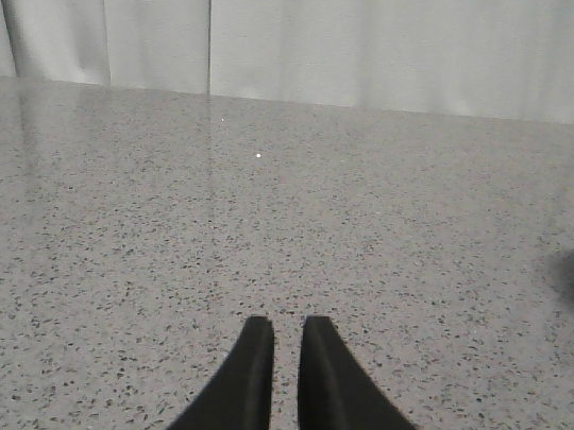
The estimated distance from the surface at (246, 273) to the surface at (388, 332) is 8.4 centimeters.
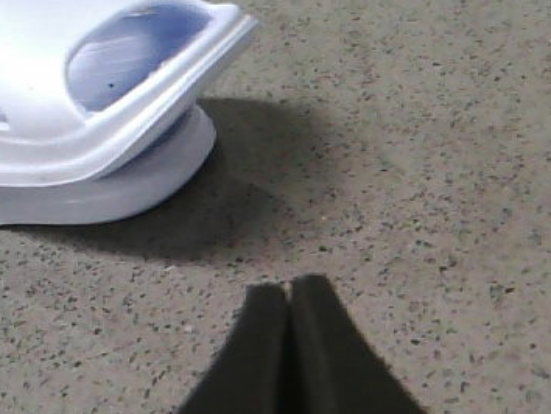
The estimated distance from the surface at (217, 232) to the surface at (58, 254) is 6.9 centimeters.
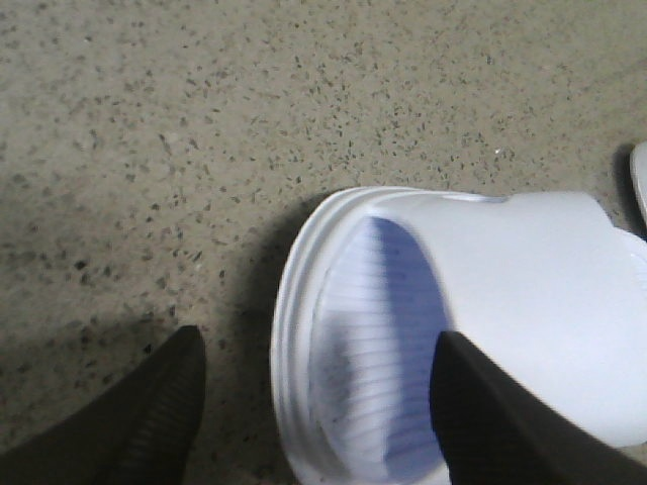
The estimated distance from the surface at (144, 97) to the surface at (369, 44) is 10.9 centimeters.
